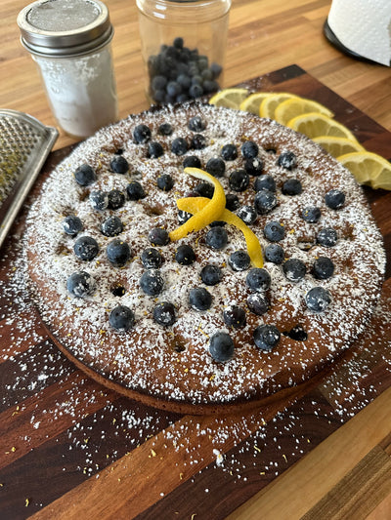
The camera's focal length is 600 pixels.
Between pixel (345, 308) and pixel (36, 139), the one that comes first in depth is pixel (345, 308).
Measured point to point, pixel (36, 139) and the almond flour blueberry cake at (203, 258) are 0.196 m apart.
The range from the camera to the almond flour blueberry cake at (203, 258) is 0.394 m.
Relative to the camera, pixel (289, 310) sits at a depth of 0.375 m.
Seen from the camera, pixel (234, 358) lies at a depth of 0.357 m.
